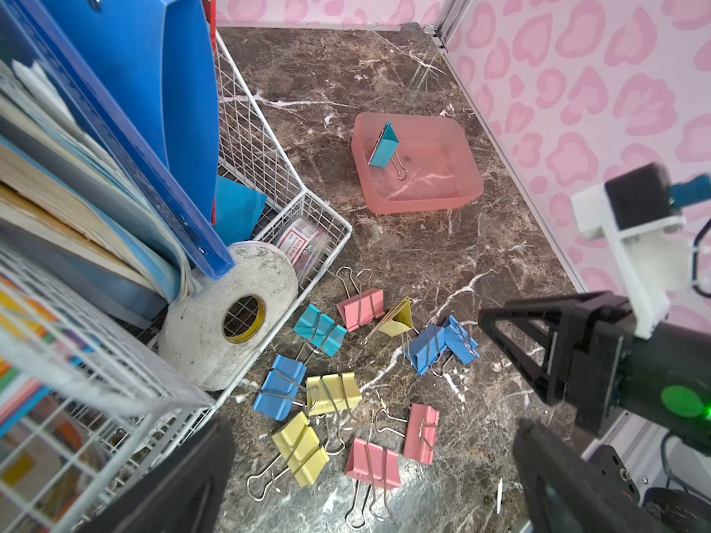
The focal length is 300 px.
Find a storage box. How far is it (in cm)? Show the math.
Pixel: (436, 193)
Endpoints: (413, 115), (420, 212)
Span in pixels = sqrt((420 - 413)^2 + (212 - 115)^2) = 97 px
True span ≈ 15.2 cm
Distance = focal length * true span / span in pixels = 300 * 15.2 / 97 = 47.0 cm
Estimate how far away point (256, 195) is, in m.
0.338
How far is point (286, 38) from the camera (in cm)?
45.8
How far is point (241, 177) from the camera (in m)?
0.349
